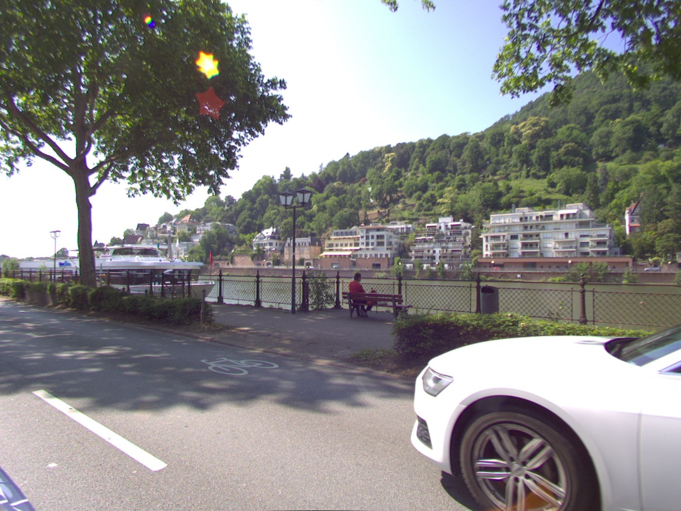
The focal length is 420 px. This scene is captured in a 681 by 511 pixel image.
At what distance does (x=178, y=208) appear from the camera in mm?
28511

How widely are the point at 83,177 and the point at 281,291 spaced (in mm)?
12137

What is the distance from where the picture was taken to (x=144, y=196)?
2800 centimetres

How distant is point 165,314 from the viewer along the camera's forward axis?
424 inches

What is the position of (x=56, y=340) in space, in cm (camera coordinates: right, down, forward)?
(-593, 173, 859)

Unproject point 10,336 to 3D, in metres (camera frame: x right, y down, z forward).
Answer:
(-7.22, 1.73, 8.97)

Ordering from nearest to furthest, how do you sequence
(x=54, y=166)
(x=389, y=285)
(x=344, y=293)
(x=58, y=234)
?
(x=344, y=293) → (x=389, y=285) → (x=54, y=166) → (x=58, y=234)

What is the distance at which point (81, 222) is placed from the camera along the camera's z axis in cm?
1900

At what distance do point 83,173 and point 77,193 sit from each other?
0.96 meters

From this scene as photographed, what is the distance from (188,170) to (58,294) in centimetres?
1242

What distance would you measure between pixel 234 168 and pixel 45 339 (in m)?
13.5

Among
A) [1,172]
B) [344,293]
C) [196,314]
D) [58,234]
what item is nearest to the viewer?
[196,314]

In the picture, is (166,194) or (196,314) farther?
(166,194)

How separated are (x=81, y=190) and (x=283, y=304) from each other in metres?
12.1

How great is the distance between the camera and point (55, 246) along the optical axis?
90.7 feet

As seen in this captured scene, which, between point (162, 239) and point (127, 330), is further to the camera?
point (162, 239)

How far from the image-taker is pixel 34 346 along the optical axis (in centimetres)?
790

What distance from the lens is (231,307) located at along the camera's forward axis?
51.5ft

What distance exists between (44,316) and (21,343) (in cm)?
663

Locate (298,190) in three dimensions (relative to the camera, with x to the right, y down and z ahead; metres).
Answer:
(-1.31, -1.92, 12.94)

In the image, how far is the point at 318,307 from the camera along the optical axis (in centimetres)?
1496

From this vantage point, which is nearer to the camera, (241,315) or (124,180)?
(241,315)

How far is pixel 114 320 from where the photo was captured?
1227 centimetres
